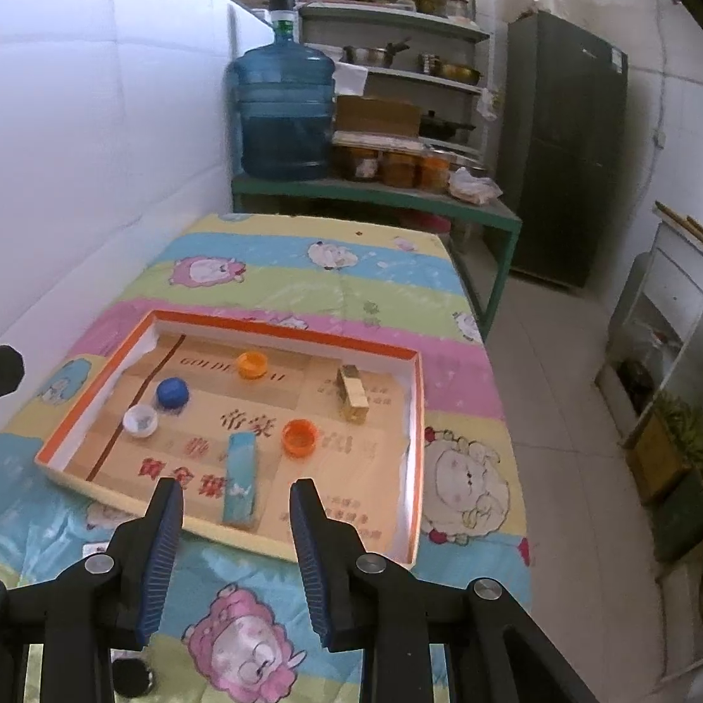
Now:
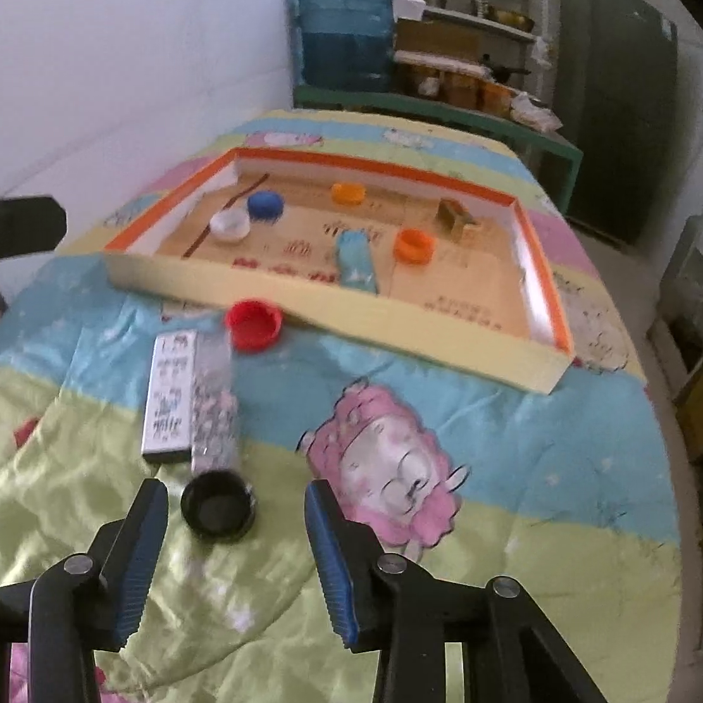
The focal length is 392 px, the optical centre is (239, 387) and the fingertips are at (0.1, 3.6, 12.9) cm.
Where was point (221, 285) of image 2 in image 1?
[130, 500]
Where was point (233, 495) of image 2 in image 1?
[139, 671]
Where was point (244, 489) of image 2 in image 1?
[145, 669]
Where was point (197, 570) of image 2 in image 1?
out of view
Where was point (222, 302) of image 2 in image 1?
[131, 513]
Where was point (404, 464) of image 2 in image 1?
[257, 650]
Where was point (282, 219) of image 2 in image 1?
[186, 409]
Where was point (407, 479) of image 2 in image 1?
[258, 660]
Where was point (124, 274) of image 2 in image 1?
[56, 477]
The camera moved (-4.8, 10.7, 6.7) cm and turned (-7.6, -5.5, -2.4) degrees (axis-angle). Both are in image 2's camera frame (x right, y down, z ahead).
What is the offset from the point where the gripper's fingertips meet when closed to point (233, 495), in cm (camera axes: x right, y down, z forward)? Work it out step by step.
Same point in image 1: (139, 671)
Lens distortion: too large to triangulate
Depth ≈ 15.1 cm
Right of the camera = (x − centre x) × depth ÷ focal length = (233 − 239) × 15.1 ÷ 392 = -0.2 cm
Down from the camera = (y − centre y) × depth ÷ focal length = (495 − 387) × 15.1 ÷ 392 = 4.2 cm
Offset = (right, down, depth) − fingertips = (-0.2, 4.2, 15.1) − (0.1, 3.6, 12.9) = (-0.3, 0.6, 2.2) cm
Would the fingertips close on that exact spot? no
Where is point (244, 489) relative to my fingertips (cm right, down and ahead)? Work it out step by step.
Same point in image 1: (145, 669)
Lens distortion: too large to triangulate
Depth ≈ 15.2 cm
Right of the camera = (x − centre x) × depth ÷ focal length = (244 − 239) × 15.2 ÷ 392 = 0.2 cm
Down from the camera = (y − centre y) × depth ÷ focal length = (489 − 387) × 15.2 ÷ 392 = 4.0 cm
Offset = (right, down, depth) − fingertips = (0.2, 4.0, 15.2) − (0.1, 3.6, 12.9) = (0.1, 0.4, 2.3) cm
Would the fingertips close on that exact spot? no
